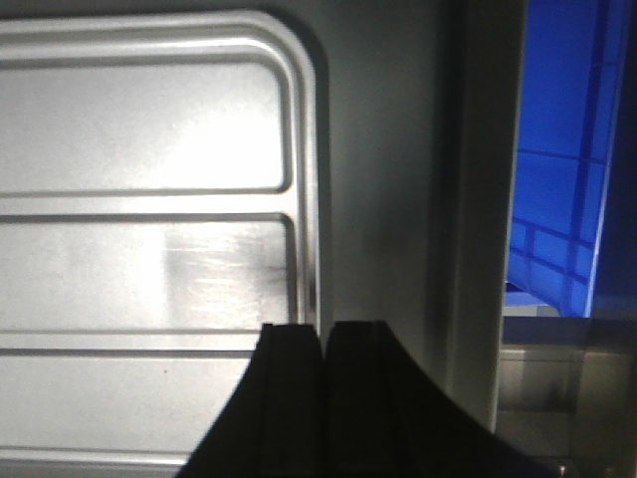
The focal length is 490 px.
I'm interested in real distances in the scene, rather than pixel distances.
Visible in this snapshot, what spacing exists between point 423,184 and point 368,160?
0.02m

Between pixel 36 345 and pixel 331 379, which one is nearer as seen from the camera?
pixel 331 379

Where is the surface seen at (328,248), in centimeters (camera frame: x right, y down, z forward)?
(0.3, 0.8, 15.4)

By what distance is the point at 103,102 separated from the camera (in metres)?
0.14

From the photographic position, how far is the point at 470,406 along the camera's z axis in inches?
6.83

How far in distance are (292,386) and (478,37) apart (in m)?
0.11

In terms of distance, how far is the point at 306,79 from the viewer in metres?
0.14

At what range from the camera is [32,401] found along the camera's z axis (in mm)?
172

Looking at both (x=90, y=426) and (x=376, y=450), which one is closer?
(x=376, y=450)

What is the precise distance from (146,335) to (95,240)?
0.04m

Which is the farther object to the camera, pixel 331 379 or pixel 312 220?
pixel 312 220

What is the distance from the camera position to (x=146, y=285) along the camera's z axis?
0.517ft

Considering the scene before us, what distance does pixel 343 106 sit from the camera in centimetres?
14.5

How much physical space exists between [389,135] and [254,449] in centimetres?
9.9

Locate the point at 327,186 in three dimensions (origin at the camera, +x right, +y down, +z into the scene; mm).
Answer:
(3, -11, 150)

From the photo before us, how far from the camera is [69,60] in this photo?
0.14 m

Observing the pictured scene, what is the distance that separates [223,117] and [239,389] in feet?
0.27

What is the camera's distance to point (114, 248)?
155 millimetres

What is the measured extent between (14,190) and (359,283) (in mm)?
110

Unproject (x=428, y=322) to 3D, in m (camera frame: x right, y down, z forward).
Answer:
(0.036, 0.032, 0.160)

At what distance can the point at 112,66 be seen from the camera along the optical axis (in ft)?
0.46
